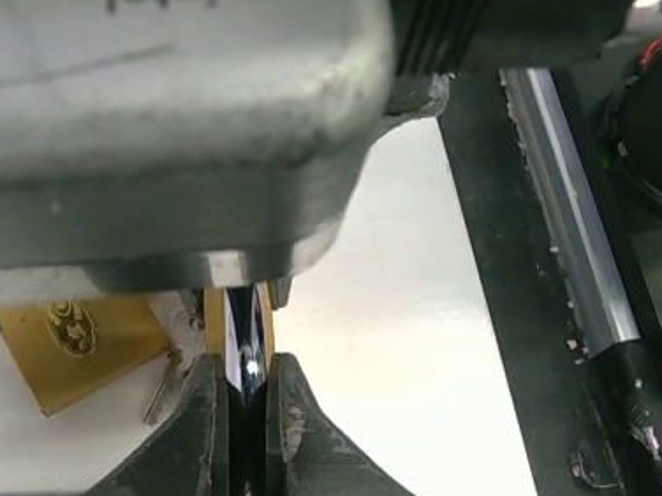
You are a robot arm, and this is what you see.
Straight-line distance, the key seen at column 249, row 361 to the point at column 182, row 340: 109 millimetres.
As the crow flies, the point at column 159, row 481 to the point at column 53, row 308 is 146 millimetres.
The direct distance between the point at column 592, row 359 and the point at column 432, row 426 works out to 79 millimetres.
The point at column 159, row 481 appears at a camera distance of 79 millimetres.
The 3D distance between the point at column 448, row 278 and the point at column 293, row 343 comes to 65 millimetres.
